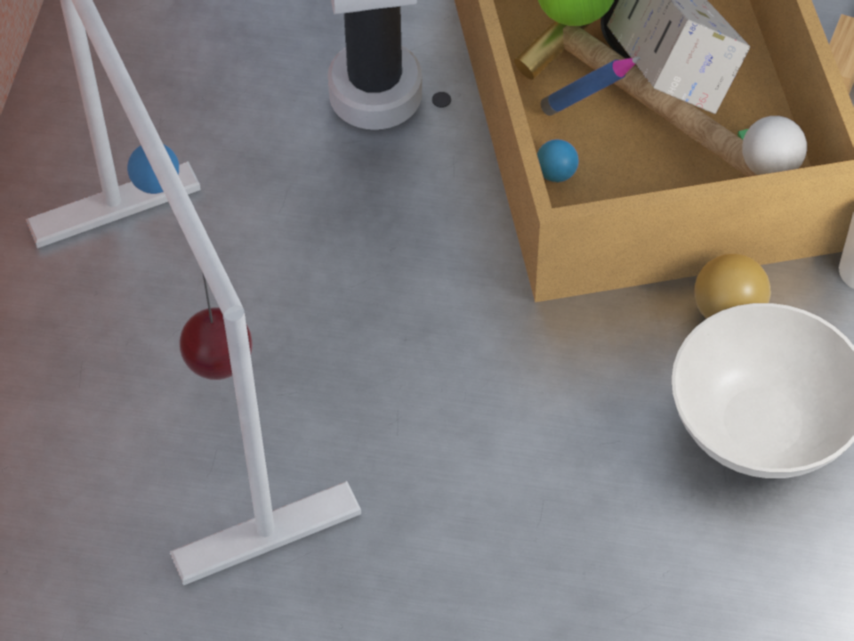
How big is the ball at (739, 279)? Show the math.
True size ≈ 6.2 cm
Edges: (695, 292), (765, 273)
Apparent size = √((765 − 695)² + (292 − 273)²) = 73 px
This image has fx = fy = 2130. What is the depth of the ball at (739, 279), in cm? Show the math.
Depth = focal length × true size / apparent size = 2130 × 6.2 / 73 = 180.9 cm
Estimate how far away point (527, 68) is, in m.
2.032
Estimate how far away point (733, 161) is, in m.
1.944
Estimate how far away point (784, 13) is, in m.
1.998
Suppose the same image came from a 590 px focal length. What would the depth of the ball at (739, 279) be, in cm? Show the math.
Depth = focal length × true size / apparent size = 590 × 6.2 / 73 = 50.1 cm
